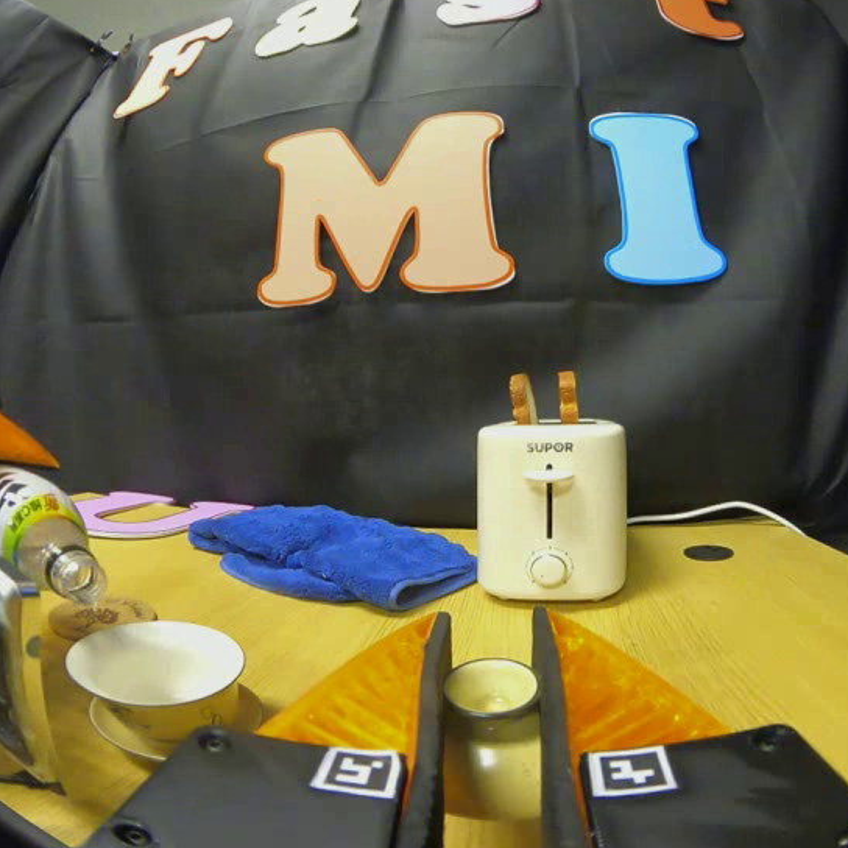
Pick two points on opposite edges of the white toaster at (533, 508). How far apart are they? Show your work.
Actual size ≈ 12.3 cm
Opposite edges: (477, 508), (625, 508)
Size in pixels = 625 - 477 = 148 px
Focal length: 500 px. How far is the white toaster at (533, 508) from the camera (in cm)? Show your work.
Depth = focal length · actual size / size in pixels = 500 · 12.3 / 148 = 41.6 cm
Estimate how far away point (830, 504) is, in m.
0.546
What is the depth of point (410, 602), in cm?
39.3
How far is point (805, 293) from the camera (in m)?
0.552
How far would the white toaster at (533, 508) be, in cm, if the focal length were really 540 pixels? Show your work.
Depth = focal length · actual size / size in pixels = 540 · 12.3 / 148 = 44.9 cm
